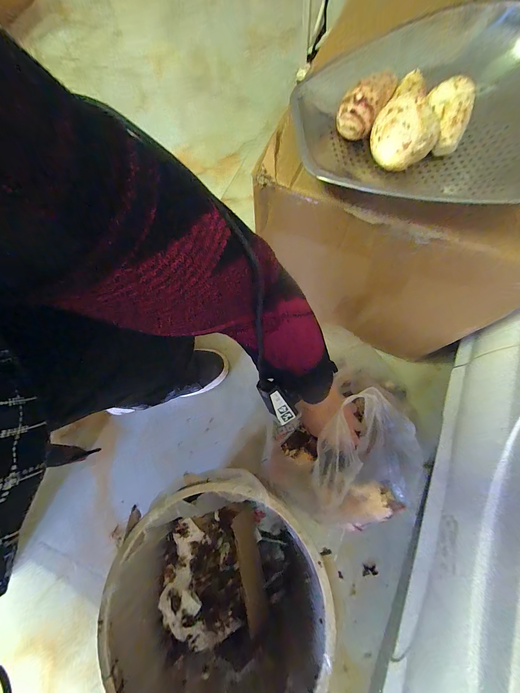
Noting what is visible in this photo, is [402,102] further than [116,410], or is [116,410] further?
[116,410]

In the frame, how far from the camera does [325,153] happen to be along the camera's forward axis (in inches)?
13.16

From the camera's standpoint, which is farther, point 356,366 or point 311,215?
point 356,366

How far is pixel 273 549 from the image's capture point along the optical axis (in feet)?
1.370

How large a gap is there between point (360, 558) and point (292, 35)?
1650 millimetres

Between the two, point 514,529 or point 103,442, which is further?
point 103,442

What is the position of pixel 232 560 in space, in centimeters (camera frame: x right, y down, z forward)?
(-4.1, 31.6, 39.3)

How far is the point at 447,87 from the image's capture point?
0.305 meters

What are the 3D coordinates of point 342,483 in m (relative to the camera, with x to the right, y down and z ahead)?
(0.119, 0.197, 0.383)

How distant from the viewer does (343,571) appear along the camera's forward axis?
1.678ft

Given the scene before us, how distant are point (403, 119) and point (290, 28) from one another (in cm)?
118.4

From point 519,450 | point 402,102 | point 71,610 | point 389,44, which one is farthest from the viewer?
point 71,610

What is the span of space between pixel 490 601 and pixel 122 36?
1.838m

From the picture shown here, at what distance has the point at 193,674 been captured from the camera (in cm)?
30.0

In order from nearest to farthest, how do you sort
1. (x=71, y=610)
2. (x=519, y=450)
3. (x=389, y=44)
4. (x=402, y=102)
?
(x=402, y=102) → (x=519, y=450) → (x=389, y=44) → (x=71, y=610)

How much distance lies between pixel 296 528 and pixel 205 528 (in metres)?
0.186

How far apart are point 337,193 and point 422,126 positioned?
9.9 cm

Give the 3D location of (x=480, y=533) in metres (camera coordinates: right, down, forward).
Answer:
(0.263, 0.223, 0.317)

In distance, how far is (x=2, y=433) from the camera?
153mm

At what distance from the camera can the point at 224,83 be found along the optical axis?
0.964m

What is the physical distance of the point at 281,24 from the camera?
0.993m

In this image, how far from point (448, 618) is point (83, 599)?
60.6 cm

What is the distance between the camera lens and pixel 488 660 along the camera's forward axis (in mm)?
261
